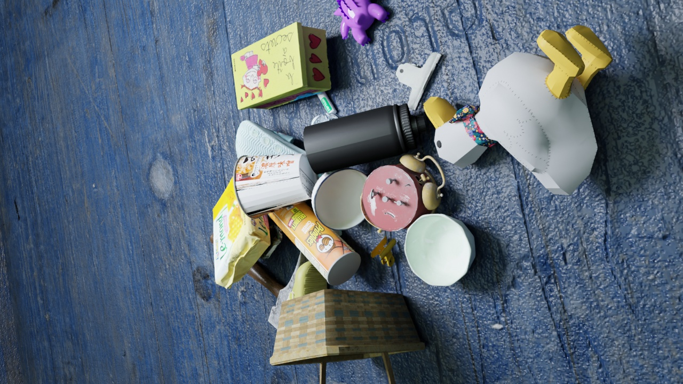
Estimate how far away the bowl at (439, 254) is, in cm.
79.5
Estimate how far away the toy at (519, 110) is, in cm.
67.7
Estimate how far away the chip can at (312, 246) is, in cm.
94.6
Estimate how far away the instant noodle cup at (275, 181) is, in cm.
91.8
